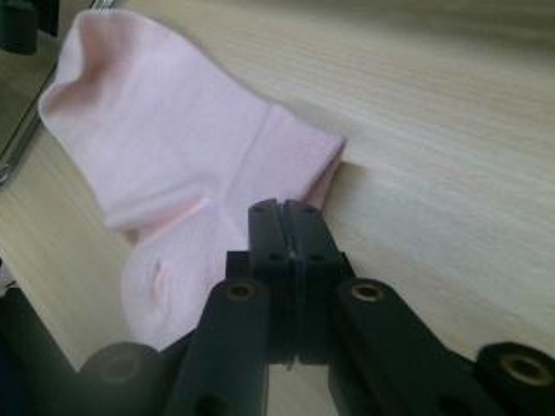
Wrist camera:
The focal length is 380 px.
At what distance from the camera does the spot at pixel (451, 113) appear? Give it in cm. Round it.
12cm
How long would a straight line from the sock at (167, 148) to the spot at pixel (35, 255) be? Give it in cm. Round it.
10cm
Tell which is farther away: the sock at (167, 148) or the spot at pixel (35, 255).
the spot at pixel (35, 255)
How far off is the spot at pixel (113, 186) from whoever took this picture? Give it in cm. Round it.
16cm
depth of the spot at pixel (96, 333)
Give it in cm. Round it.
15cm
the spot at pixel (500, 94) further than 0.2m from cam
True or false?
false
